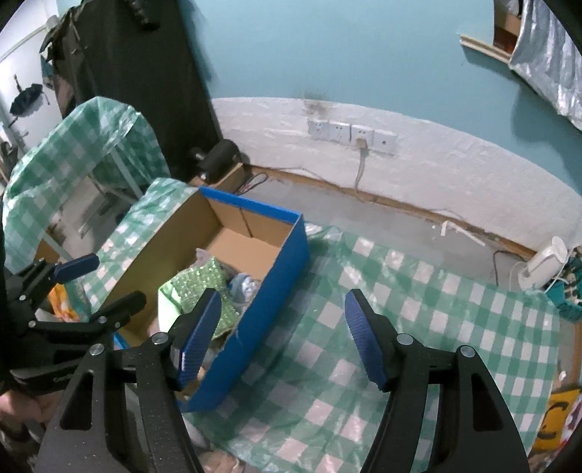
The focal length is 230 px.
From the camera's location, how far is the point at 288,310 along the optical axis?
34.8 centimetres

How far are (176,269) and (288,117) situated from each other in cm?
71.7

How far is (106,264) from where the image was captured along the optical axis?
464 mm

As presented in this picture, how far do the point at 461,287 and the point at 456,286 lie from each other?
0.011 metres

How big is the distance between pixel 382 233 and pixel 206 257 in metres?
0.704

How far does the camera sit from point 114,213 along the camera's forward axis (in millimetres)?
1171

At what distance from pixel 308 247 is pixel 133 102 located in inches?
32.33

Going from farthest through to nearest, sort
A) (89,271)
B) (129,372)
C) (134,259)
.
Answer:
(134,259)
(89,271)
(129,372)

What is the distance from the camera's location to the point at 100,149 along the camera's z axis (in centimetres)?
44.8

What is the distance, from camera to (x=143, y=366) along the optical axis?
0.059 m

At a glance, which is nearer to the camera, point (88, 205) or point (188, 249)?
point (188, 249)

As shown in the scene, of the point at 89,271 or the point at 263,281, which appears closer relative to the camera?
the point at 89,271

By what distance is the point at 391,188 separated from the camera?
863 millimetres

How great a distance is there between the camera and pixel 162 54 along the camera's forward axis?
0.588 meters

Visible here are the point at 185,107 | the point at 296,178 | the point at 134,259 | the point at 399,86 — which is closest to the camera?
the point at 134,259

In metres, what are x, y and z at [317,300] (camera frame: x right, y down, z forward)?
(0.041, 0.096, 0.342)

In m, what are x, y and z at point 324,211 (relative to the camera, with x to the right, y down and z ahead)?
(0.141, -0.103, 0.967)

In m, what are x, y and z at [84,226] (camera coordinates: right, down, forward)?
(-1.461, -0.070, 1.155)

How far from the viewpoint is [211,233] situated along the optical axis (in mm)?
471

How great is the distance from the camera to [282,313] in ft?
1.143

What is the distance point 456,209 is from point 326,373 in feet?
2.721

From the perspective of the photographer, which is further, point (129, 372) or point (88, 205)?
point (88, 205)

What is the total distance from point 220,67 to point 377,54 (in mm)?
629
